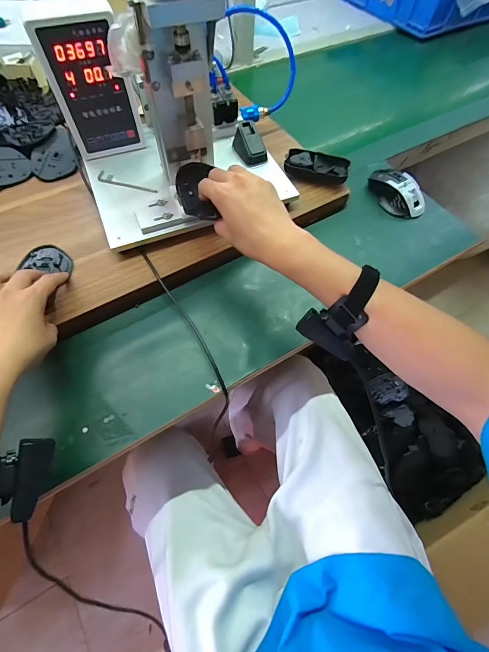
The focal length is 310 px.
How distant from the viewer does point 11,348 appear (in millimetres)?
310

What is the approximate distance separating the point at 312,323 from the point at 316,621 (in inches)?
15.24

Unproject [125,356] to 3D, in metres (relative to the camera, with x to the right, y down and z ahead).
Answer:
(-0.160, 0.041, 0.424)

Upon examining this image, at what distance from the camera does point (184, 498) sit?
0.476 metres

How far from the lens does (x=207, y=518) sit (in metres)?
0.471

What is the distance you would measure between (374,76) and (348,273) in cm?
94.8

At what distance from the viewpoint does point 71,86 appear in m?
0.440

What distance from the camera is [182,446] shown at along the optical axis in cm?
52.1

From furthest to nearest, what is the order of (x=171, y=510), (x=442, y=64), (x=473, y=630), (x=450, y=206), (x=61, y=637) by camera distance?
(x=450, y=206) → (x=442, y=64) → (x=61, y=637) → (x=473, y=630) → (x=171, y=510)

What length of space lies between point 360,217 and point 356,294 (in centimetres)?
29.6

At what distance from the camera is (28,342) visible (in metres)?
0.326

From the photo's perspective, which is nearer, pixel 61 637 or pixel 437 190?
pixel 61 637

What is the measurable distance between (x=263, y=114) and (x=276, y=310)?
15.22 inches

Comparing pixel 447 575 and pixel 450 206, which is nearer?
pixel 447 575

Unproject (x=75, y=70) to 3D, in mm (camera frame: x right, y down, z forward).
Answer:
(-231, -350, 430)

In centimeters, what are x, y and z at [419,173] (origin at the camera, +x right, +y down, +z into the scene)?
(61.3, -53.4, 109.7)

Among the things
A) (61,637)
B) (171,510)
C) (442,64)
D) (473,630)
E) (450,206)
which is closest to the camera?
(171,510)

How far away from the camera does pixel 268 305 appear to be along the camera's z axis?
470mm

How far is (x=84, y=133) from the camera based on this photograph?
0.492 m

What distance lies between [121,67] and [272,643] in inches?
27.46

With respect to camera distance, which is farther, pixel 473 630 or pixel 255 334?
pixel 473 630

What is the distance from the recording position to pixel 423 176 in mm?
1091

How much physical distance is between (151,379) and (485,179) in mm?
1094
